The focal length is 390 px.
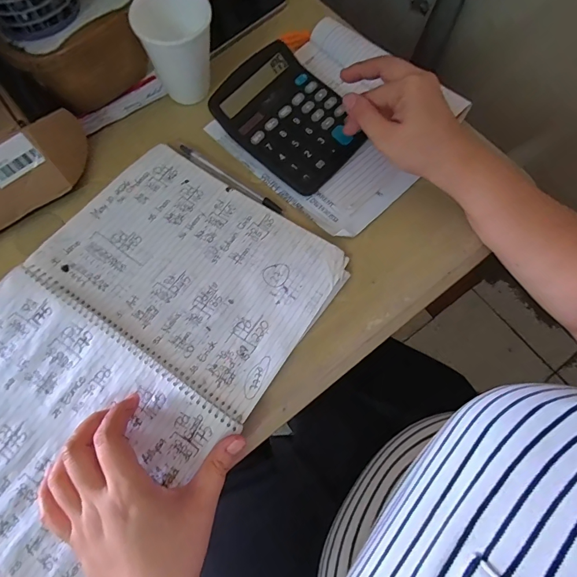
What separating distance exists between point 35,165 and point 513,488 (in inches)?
18.43

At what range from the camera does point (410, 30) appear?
968 millimetres

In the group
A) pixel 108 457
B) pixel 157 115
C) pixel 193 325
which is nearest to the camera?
pixel 108 457

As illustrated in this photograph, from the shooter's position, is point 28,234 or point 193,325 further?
point 28,234

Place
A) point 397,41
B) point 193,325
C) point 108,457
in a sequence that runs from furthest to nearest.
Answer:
point 397,41 > point 193,325 > point 108,457

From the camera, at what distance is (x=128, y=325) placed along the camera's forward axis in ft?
1.143

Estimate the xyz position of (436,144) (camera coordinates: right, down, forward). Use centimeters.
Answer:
(13.0, -12.6, 34.0)

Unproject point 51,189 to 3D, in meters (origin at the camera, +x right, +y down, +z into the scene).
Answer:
(-0.245, -0.102, 0.400)

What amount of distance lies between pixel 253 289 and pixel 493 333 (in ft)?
3.007

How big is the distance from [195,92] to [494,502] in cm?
46.4

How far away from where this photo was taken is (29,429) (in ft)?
1.057

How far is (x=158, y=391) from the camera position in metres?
0.326

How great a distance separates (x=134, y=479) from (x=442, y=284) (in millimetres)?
307

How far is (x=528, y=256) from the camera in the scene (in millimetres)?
353

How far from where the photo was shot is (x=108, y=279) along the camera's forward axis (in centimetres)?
36.5

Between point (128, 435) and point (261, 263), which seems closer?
point (128, 435)

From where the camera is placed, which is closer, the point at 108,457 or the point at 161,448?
the point at 108,457

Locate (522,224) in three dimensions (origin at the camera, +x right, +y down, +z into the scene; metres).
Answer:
(0.208, -0.057, 0.344)

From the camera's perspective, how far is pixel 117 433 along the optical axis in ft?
0.925

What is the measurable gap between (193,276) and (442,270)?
0.802 ft

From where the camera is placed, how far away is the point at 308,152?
40.2 cm

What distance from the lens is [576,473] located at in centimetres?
20.5

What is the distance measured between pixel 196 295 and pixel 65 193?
7.36 inches
